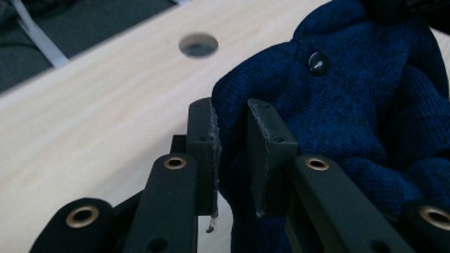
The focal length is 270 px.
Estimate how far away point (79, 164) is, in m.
0.238
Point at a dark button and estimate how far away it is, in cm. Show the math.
Pixel: (317, 61)
Opposite edges: (319, 52), (319, 75)
Size in the image = 75 - 52 = 23 px
Actual size: about 1.1 cm
Distance from the camera = focal length * actual size / size in the image = 270 * 1.1 / 23 = 12.9 cm
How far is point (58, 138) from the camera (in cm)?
25.5
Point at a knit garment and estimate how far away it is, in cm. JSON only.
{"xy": [371, 115], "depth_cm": 13.1}
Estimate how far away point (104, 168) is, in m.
0.236
